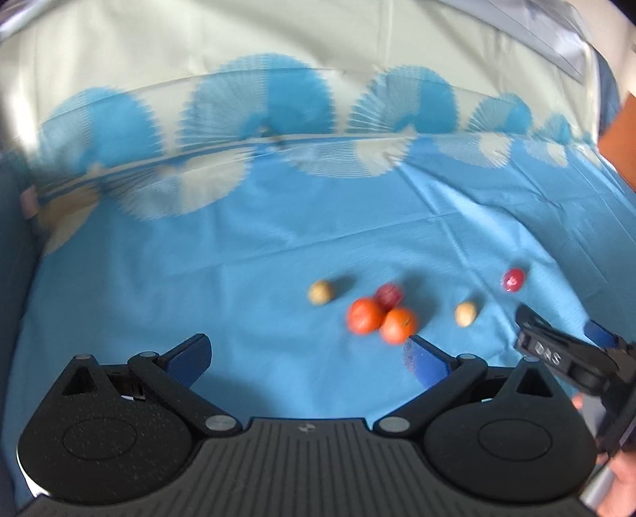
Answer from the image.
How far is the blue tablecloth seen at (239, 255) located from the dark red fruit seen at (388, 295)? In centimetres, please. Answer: 18.5 cm.
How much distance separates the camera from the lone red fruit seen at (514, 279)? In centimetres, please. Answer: 31.4 cm.
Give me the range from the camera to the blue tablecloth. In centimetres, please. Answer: 35.9 cm.
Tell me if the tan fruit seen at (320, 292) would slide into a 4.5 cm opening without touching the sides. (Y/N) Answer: Y.
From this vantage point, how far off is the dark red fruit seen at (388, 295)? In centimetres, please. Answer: 29.9 cm.
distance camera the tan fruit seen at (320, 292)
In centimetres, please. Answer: 31.1 cm.
